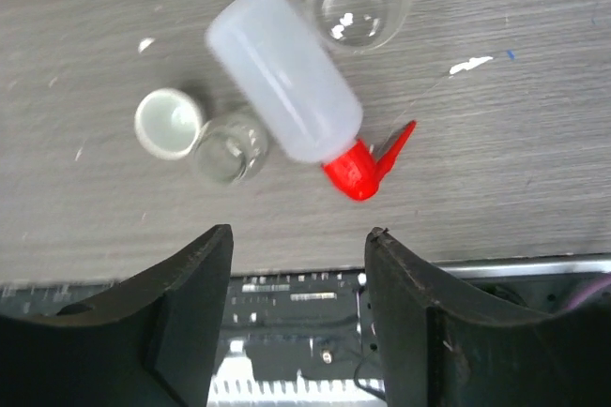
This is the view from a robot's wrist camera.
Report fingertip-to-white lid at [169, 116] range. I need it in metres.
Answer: 0.170 m from the fingertips.
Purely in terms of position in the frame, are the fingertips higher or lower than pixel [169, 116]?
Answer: The fingertips are lower in the frame.
